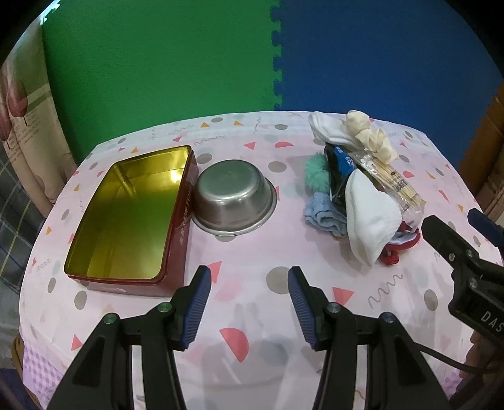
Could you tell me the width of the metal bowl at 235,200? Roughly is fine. About 5 inches, judging by the image.
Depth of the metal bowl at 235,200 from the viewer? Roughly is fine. I'd estimate 9 inches.
